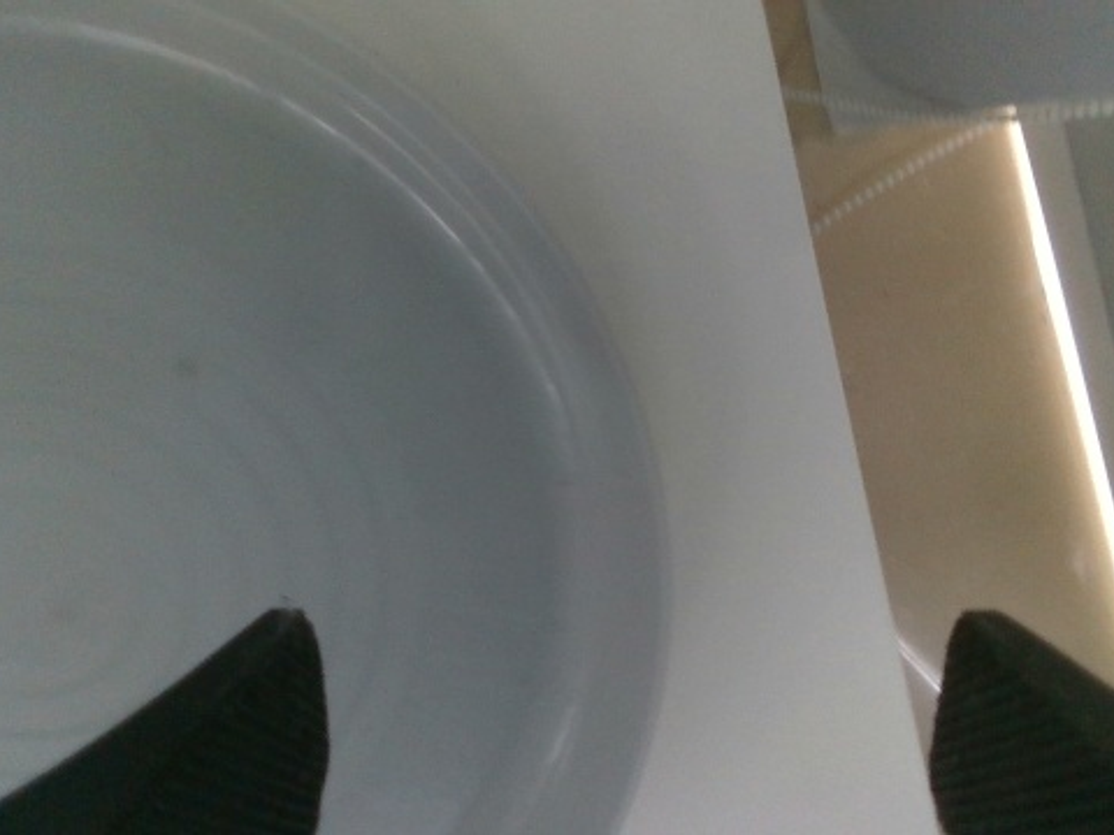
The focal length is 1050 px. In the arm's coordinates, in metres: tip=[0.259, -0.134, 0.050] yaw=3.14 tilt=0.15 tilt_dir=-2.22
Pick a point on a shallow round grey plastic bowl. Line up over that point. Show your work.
Shallow round grey plastic bowl: pixel (179, 418)
Spot straight below the gripper: (579, 513)
Offset right in the image ≈ -0.063 m
Offset up in the image ≈ 0.019 m
Image right, in the arm's axes = (cos(yaw), sin(yaw)) = (cos(3.14), sin(3.14)) = (-1.000, 0.002)
Image up, in the arm's axes = (-sin(yaw), cos(yaw)) = (-0.002, -1.000)
Move = offset right * image right + offset up * image up = -0.063 * (-1.000, 0.002) + 0.019 * (-0.002, -1.000) = (0.063, -0.019) m
Target = tip + move = (0.259, -0.134) + (0.063, -0.019) = (0.322, -0.153) m
Length of the move = sqrt(0.063^2 + (-0.019)^2) = 0.066 m
Lined up before moving (within 0.02 m)? 0.066 >= 0.02, so no
